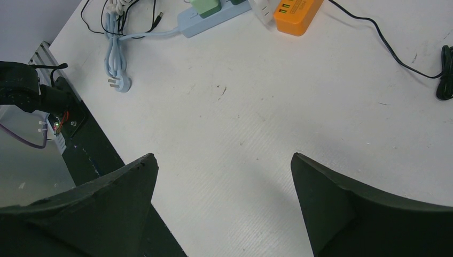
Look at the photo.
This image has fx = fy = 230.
1. Suppose you trimmed away the right half of the picture. Would most of the orange power strip remain?
no
2. With the gripper at the image centre, which of its sides is less likely to bump the orange power strip, left or right?
left
